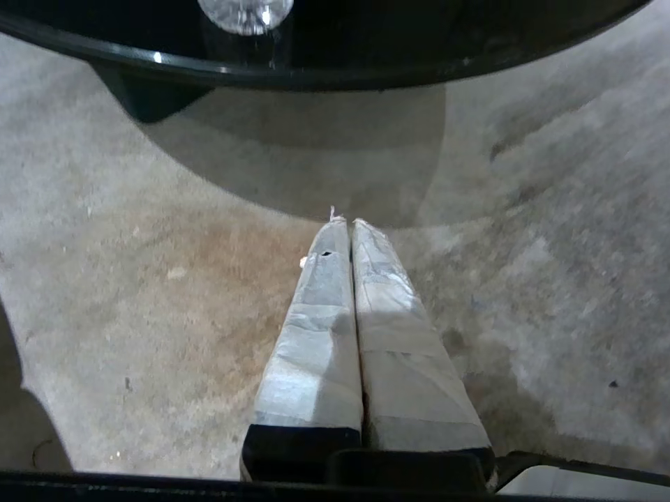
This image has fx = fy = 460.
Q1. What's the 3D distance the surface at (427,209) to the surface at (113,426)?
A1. 0.576 metres

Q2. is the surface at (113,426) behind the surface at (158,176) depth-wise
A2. No

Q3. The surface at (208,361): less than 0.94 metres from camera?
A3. Yes

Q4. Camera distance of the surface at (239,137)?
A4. 0.768 metres

